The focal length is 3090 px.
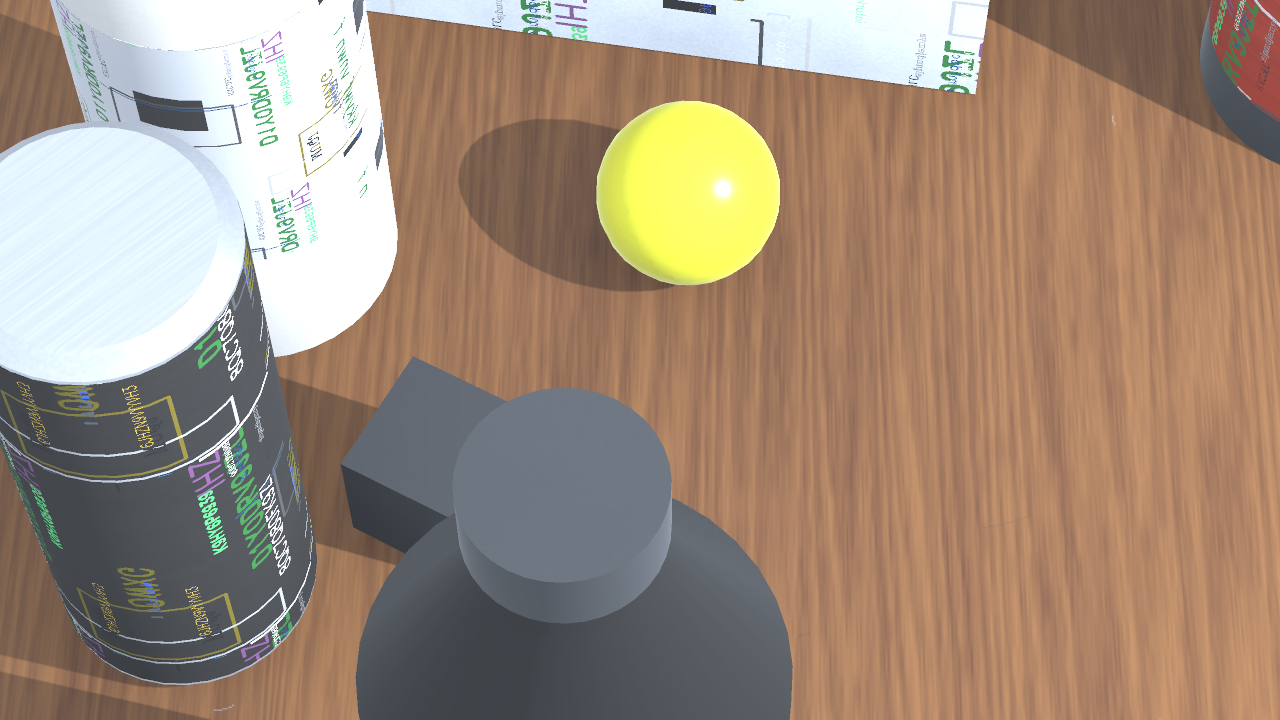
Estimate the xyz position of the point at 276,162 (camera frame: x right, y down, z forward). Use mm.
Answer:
(-72, -39, 609)

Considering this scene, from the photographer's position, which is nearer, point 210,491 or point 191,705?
point 210,491

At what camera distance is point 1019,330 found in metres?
0.673

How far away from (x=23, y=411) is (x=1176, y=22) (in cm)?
30.5

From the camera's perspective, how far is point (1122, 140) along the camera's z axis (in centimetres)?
69.8

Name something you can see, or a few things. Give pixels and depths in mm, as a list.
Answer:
- ball (688, 193): 648 mm

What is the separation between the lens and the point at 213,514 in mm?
572

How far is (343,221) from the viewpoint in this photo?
64.2 centimetres

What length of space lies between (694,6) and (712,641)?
0.269 m

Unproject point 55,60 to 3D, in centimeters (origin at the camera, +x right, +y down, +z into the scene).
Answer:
(-13.5, -6.9, 71.1)

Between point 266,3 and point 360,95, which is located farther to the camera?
point 360,95

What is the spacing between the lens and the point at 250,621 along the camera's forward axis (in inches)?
24.22

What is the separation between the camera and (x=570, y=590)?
417mm

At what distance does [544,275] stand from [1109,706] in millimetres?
156

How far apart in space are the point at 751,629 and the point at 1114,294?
0.236 metres

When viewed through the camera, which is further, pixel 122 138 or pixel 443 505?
pixel 443 505

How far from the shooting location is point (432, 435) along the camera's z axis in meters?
0.629

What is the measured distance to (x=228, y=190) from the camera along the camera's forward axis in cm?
53.7
